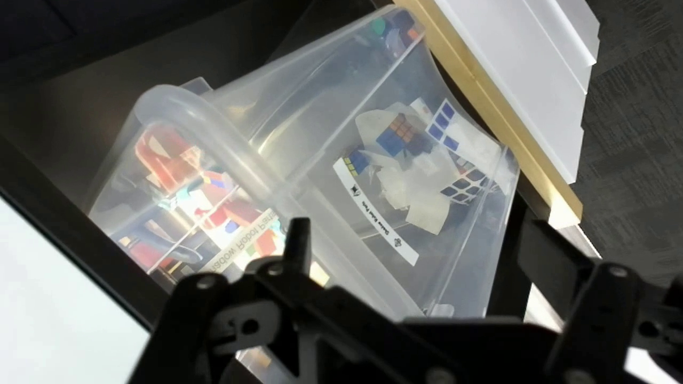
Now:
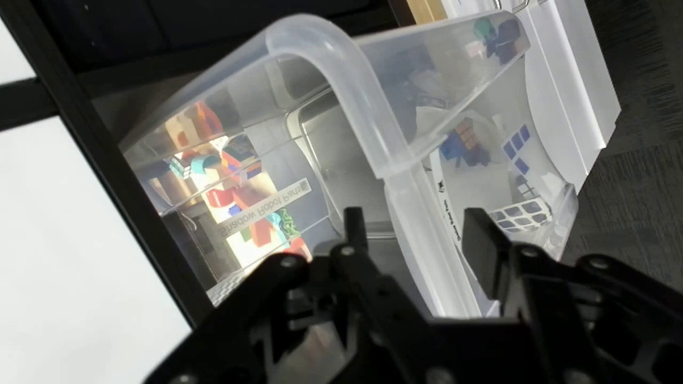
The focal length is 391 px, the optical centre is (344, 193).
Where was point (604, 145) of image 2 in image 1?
[594, 62]
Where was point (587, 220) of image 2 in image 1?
[591, 147]
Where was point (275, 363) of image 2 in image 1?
on the gripper
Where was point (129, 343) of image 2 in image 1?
out of view
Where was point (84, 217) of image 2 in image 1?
[8, 261]
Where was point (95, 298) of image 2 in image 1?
[48, 360]
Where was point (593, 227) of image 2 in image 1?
[599, 153]
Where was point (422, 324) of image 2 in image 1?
on the gripper
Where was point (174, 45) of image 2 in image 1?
[85, 34]
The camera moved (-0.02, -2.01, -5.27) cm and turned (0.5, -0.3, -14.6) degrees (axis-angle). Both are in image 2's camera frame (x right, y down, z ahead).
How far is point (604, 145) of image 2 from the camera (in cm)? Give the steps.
Same point in image 1: (594, 62)
Lens distortion: small
Corrected for the turn = (594, 62) rotated by (-0.5, 0.3, 14.6) degrees = (621, 133)
Parallax in x = 621 - 604 = 17 px
Pixels from centre = 621 - 344 = 277 px
Depth = (focal length * move right - pixels from centre * move ahead) / parallax = (391 * (-0.02) - 277 * (-5.27)) / 17 = (-7.82 - (-1459.79)) / 17 = 1451.97 / 17 = 85.4 cm
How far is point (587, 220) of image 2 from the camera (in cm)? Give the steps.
Same point in image 1: (591, 147)
Lens distortion: small
Corrected for the turn = (591, 147) rotated by (-0.5, 0.3, 14.6) degrees = (597, 214)
Parallax in x = 597 - 587 = 10 px
Pixels from centre = 597 - 344 = 253 px
Depth = (focal length * move right - pixels from centre * move ahead) / parallax = (391 * (-0.02) - 253 * (-5.27)) / 10 = (-7.82 - (-1333.31)) / 10 = 1325.49 / 10 = 132.5 cm
